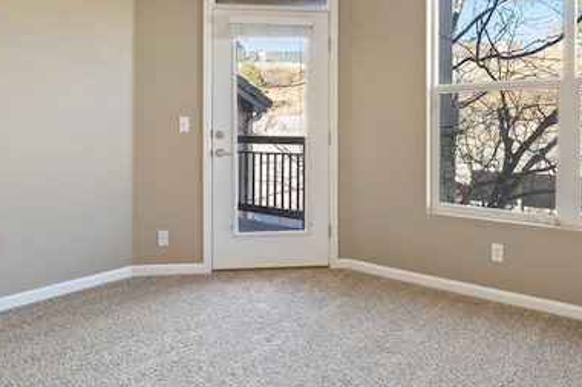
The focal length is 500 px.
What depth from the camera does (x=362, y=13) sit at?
3620 mm

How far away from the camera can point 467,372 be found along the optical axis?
2251 mm

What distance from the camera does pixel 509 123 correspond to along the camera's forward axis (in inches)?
120

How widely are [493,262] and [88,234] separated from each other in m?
2.67

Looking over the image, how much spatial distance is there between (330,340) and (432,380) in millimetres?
591

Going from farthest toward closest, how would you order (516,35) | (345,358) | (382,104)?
(382,104) → (516,35) → (345,358)

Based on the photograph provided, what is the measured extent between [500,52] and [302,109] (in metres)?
1.46

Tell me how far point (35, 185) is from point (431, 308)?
2523mm

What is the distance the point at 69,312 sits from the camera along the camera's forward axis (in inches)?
122

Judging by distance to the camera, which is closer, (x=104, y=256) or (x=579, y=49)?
(x=579, y=49)

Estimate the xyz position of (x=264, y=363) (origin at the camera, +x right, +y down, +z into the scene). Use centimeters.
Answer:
(-11, 76, 240)

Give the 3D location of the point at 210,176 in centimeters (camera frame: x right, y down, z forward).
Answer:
(-58, -14, 378)

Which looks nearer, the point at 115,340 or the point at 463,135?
the point at 115,340

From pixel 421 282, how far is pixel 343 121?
129 cm

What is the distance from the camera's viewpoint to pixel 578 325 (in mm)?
2728

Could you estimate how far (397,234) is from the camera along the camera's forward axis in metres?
3.62

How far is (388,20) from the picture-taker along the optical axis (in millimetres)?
3490

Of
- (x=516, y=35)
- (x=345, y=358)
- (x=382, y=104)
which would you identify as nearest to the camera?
(x=345, y=358)

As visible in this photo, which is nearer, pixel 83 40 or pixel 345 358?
pixel 345 358

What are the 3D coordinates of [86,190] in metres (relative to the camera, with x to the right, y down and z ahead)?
(-1.36, -0.04, 3.51)

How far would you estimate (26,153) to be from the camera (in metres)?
3.19

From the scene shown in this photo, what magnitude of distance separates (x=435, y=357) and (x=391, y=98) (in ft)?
6.03

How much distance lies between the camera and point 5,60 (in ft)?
9.94
